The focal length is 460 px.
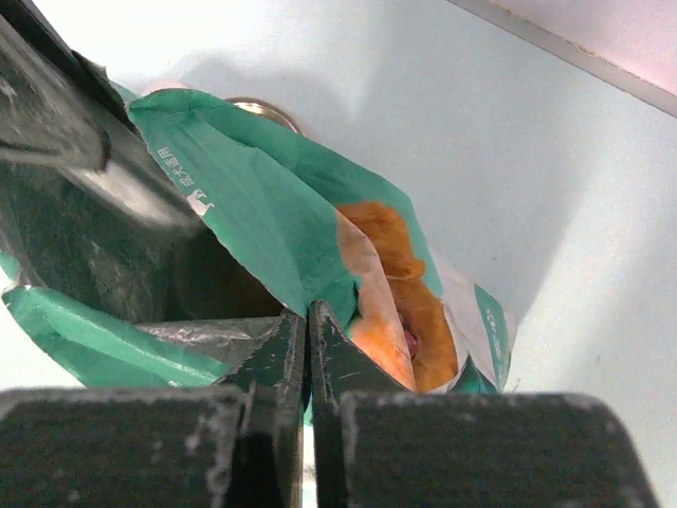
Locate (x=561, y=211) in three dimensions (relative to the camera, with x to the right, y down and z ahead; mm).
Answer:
(216, -42, 457)

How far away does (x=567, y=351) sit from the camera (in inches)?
17.24

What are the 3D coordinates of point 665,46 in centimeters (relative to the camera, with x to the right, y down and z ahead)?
(30.3, -19.3, 43.9)

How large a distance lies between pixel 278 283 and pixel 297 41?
42.3 cm

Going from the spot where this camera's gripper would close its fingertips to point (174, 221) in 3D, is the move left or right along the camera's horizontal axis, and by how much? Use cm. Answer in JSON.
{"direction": "left", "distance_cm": 5.3}

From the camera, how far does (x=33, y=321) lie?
14.9 cm

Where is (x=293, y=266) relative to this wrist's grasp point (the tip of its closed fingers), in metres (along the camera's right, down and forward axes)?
(-0.004, -0.014, -0.007)

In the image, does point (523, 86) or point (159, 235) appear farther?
point (523, 86)

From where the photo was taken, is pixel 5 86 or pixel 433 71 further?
pixel 433 71

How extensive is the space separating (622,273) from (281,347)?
44.7cm

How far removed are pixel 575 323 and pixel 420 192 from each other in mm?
191

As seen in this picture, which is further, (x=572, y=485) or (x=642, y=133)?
(x=642, y=133)

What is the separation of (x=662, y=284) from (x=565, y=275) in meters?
0.090

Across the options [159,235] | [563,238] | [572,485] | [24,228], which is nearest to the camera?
[572,485]

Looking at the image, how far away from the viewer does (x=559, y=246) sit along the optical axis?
0.452 m

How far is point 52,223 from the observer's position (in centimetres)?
15.3

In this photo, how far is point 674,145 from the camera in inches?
18.35

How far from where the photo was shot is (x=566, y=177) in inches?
18.17

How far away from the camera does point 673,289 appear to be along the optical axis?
44.6cm

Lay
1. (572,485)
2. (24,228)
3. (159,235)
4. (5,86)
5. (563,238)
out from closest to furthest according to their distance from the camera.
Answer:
(572,485) < (5,86) < (24,228) < (159,235) < (563,238)

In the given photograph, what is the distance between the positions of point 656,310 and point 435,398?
50.3 centimetres

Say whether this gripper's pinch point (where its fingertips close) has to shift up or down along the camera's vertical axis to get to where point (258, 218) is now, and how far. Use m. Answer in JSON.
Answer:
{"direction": "up", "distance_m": 0.029}

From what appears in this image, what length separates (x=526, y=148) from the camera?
18.34 inches

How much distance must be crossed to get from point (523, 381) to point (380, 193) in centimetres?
31.9

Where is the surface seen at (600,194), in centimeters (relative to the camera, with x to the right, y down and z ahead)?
(25.5, -5.8, 45.9)

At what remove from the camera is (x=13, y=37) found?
123mm

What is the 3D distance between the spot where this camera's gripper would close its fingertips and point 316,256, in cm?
1.8
